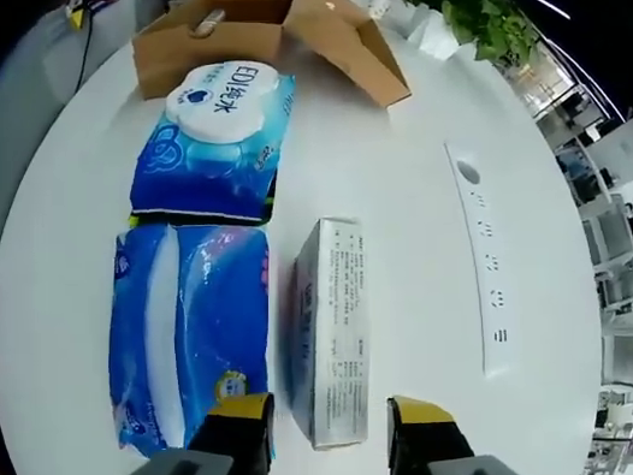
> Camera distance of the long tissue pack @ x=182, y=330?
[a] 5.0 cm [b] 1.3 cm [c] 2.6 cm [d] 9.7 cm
[d]
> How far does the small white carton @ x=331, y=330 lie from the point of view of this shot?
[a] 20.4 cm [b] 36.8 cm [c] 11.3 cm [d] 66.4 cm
[c]
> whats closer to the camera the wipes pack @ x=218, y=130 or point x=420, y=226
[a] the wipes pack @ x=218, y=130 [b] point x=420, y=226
[a]
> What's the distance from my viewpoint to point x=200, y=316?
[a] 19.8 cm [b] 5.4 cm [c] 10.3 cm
[c]
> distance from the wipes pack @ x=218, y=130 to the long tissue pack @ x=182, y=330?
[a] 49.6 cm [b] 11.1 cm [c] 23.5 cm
[b]
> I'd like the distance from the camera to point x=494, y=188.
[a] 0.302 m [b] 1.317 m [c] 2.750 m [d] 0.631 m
[a]
